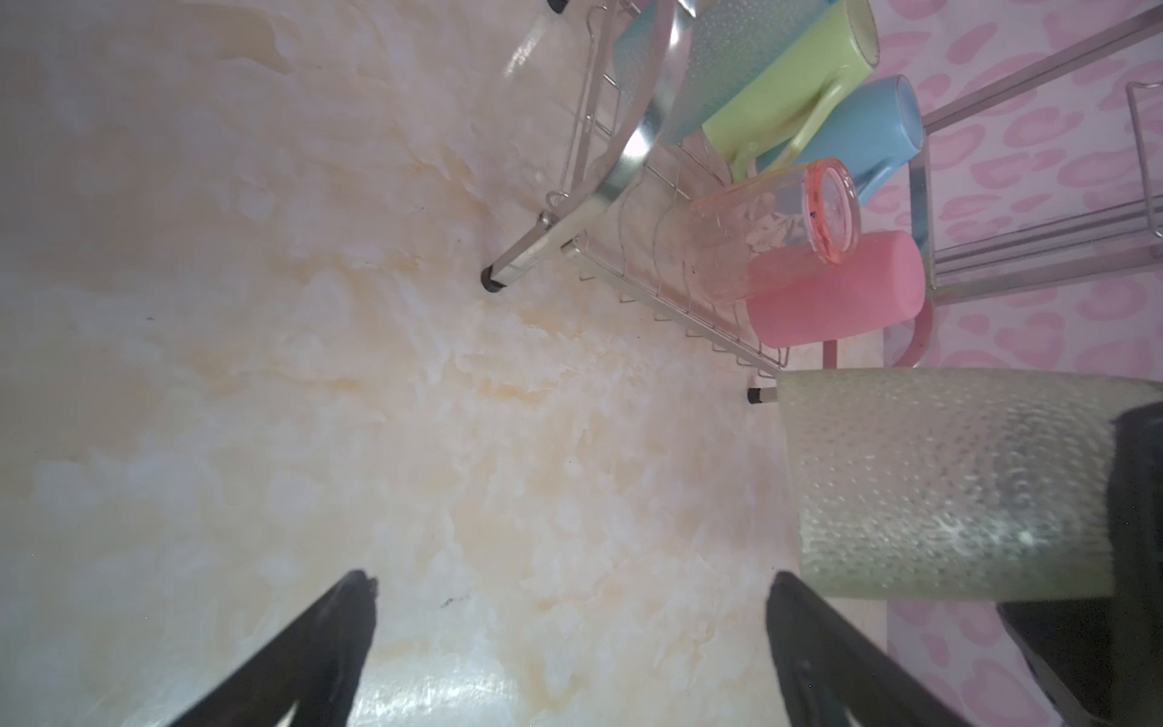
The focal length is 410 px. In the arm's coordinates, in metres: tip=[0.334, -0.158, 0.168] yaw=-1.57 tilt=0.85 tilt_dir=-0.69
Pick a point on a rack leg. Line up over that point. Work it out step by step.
Rack leg: at (518, 258)
Going straight down, the gripper lands at: (389, 503)
Offset right in the picture: about 0.048 m
Offset up in the picture: about 0.124 m
Picture right, in the arm's axes = (cos(yaw), sin(yaw)) = (cos(-1.57), sin(-1.57)) = (0.001, -1.000)
Picture up, in the arm's axes = (-sin(yaw), cos(yaw)) = (1.000, 0.001)
Move = offset right * picture right + offset up * picture up = 0.048 * (0.001, -1.000) + 0.124 * (1.000, 0.001) = (0.124, -0.048) m
Target = tip + move = (0.334, -0.158) + (0.124, -0.048) = (0.458, -0.206) m
Length of the move = sqrt(0.124^2 + (-0.048)^2) = 0.133 m
Lined up before moving (within 0.02 m)? 0.133 >= 0.02, so no
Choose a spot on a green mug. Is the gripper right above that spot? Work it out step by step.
Green mug: at (781, 109)
Going straight down, the gripper lands at: (389, 503)
Offset right in the picture: about 0.224 m
Offset up in the picture: about 0.249 m
Picture right, in the arm's axes = (cos(yaw), sin(yaw)) = (cos(-1.57), sin(-1.57)) = (0.001, -1.000)
Picture up, in the arm's axes = (-sin(yaw), cos(yaw)) = (1.000, 0.001)
Move = offset right * picture right + offset up * picture up = 0.224 * (0.001, -1.000) + 0.249 * (1.000, 0.001) = (0.249, -0.224) m
Target = tip + move = (0.334, -0.158) + (0.249, -0.224) = (0.583, -0.382) m
Length of the move = sqrt(0.249^2 + (-0.224)^2) = 0.335 m
Lined up (within 0.02 m)? 0.335 >= 0.02, so no
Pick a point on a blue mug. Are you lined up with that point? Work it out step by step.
Blue mug: at (870, 132)
Going straight down, the gripper lands at: (389, 503)
Offset right in the picture: about 0.298 m
Offset up in the picture: about 0.246 m
Picture right, in the arm's axes = (cos(yaw), sin(yaw)) = (cos(-1.57), sin(-1.57)) = (0.001, -1.000)
Picture up, in the arm's axes = (-sin(yaw), cos(yaw)) = (1.000, 0.001)
Move = offset right * picture right + offset up * picture up = 0.298 * (0.001, -1.000) + 0.246 * (1.000, 0.001) = (0.246, -0.298) m
Target = tip + move = (0.334, -0.158) + (0.246, -0.298) = (0.580, -0.456) m
Length of the move = sqrt(0.246^2 + (-0.298)^2) = 0.386 m
Lined up (within 0.02 m)? 0.386 >= 0.02, so no
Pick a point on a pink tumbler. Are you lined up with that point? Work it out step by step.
Pink tumbler: at (866, 294)
Going straight down, the gripper lands at: (389, 503)
Offset right in the picture: about 0.271 m
Offset up in the picture: about 0.122 m
Picture right, in the arm's axes = (cos(yaw), sin(yaw)) = (cos(-1.57), sin(-1.57)) = (0.001, -1.000)
Picture up, in the arm's axes = (-sin(yaw), cos(yaw)) = (1.000, 0.001)
Move = offset right * picture right + offset up * picture up = 0.271 * (0.001, -1.000) + 0.122 * (1.000, 0.001) = (0.122, -0.271) m
Target = tip + move = (0.334, -0.158) + (0.122, -0.271) = (0.456, -0.429) m
Length of the move = sqrt(0.122^2 + (-0.271)^2) = 0.297 m
Lined up (within 0.02 m)? 0.297 >= 0.02, so no
